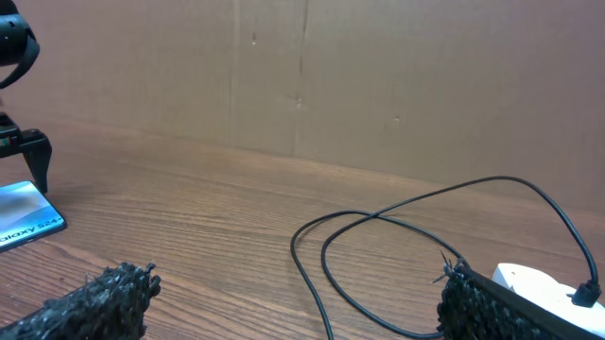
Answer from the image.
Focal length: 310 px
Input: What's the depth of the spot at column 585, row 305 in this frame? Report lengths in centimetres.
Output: 26.7 cm
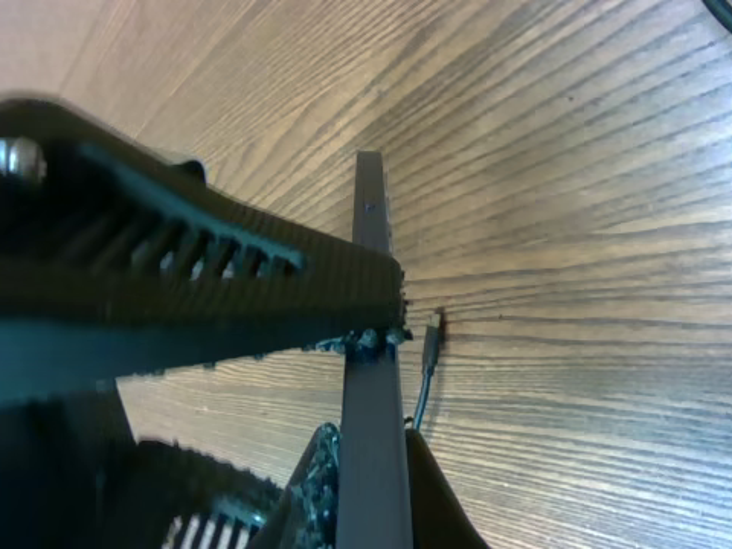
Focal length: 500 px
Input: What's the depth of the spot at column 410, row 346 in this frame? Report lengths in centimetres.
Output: 28.7 cm
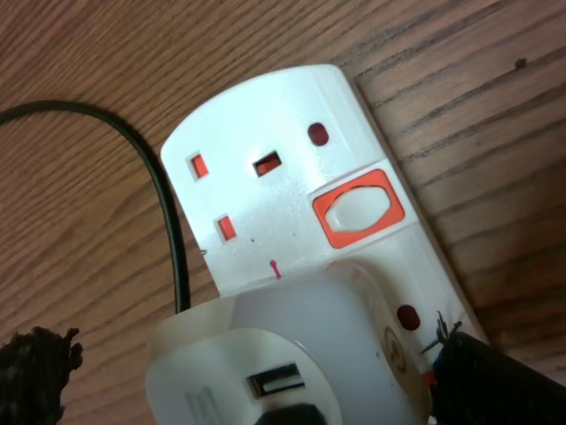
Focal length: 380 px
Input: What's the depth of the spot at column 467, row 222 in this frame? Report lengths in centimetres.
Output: 11.8 cm
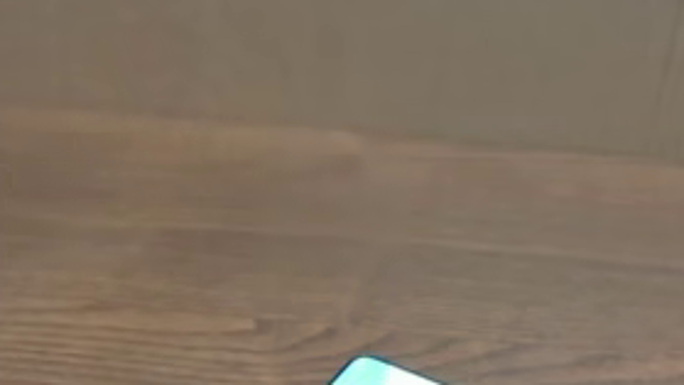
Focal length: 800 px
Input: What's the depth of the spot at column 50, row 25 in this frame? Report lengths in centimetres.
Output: 61.9 cm
